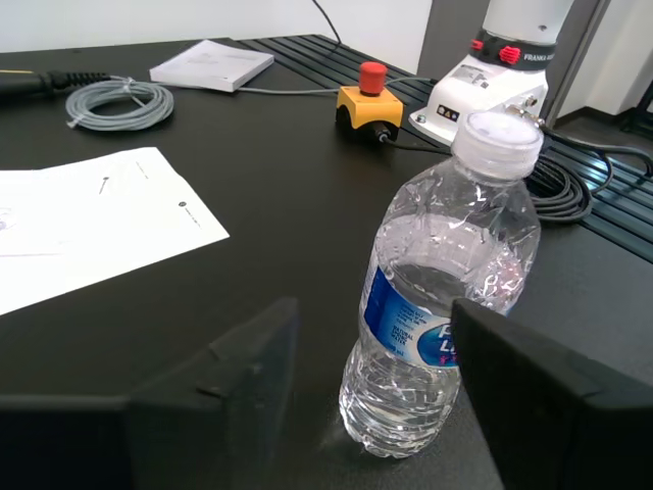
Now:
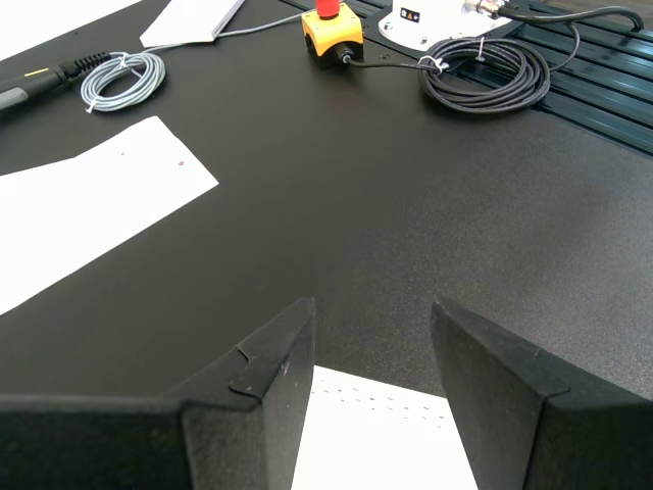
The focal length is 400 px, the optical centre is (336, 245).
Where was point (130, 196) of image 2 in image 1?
[106, 229]
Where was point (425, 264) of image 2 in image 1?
hidden
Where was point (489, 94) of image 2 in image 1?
[539, 201]
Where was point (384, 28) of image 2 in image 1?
[416, 119]
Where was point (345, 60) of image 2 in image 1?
[381, 139]
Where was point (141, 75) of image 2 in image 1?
[144, 104]
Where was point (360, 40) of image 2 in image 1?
[398, 123]
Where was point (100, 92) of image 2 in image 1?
[91, 109]
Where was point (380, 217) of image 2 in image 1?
hidden
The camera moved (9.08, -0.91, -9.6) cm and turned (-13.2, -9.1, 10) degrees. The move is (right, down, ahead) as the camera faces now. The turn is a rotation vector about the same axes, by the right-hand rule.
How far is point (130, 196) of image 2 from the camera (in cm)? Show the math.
Match in image 1: (106, 229)
Lens distortion: small
With the camera's turn undone = (106, 229) rotated by (13.2, 9.1, -10) degrees = (173, 173)
Shift in x = 173 − 130 = 43 px
Pixels from centre = 173 − 336 = -163 px
Depth = (focal length × move right − pixels from centre × move ahead) / shift = (400 × 9.08 − (-163) × (-9.6)) / 43 = (3632 − 1564.8) / 43 = 2067.2 / 43 = 48.1 cm
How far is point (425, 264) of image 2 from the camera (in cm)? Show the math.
Match in image 1: hidden, so can't triangulate
Depth ≈ 36.9 cm
